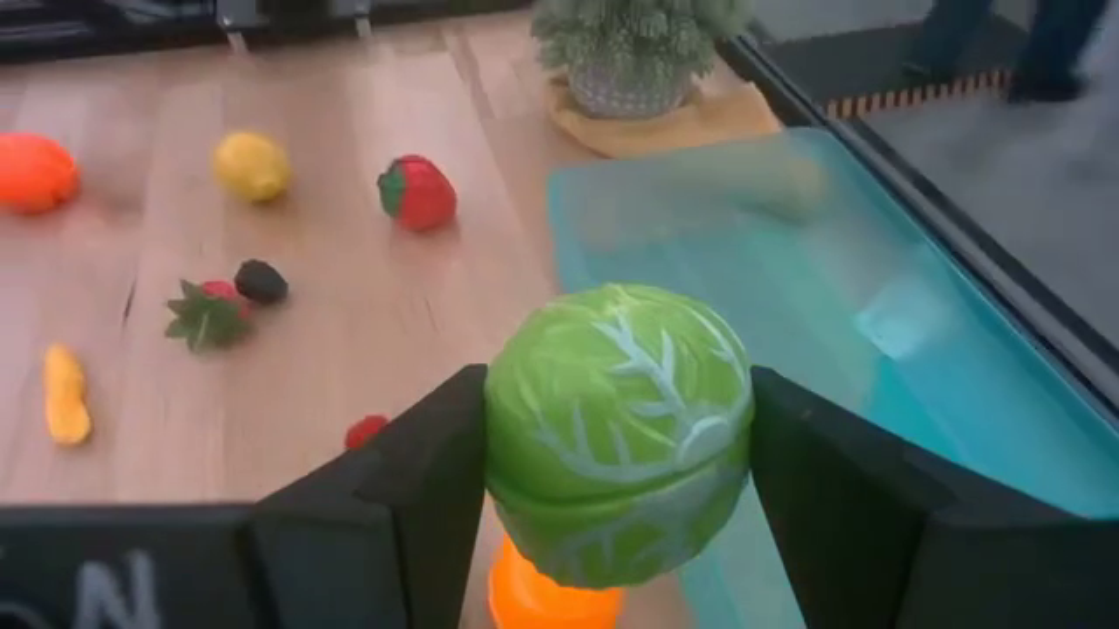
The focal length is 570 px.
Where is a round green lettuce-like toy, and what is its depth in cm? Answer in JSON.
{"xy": [619, 395], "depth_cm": 8.5}
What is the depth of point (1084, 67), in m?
2.470
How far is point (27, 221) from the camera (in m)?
0.357
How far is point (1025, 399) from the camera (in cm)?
27.1
